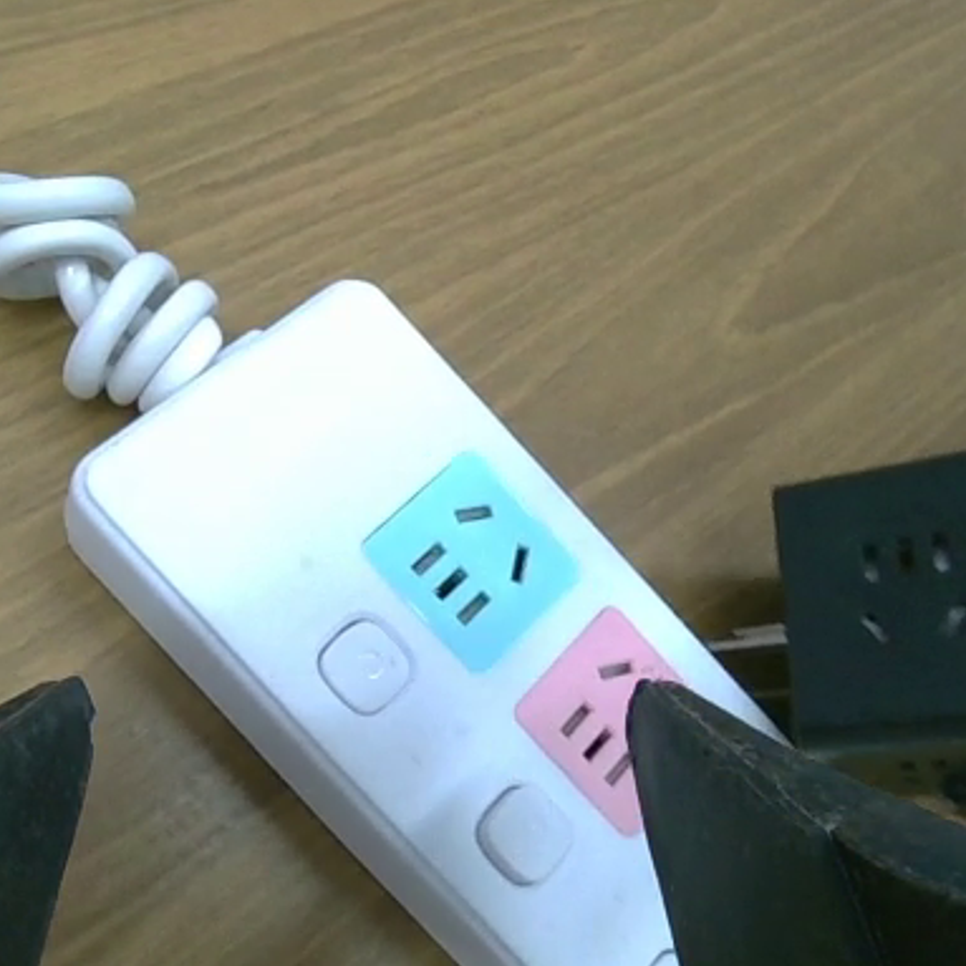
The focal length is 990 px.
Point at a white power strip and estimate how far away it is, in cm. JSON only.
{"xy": [414, 730], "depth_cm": 17.7}
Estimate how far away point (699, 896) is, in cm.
12.0
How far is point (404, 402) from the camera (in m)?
0.197
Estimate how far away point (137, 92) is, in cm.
23.2
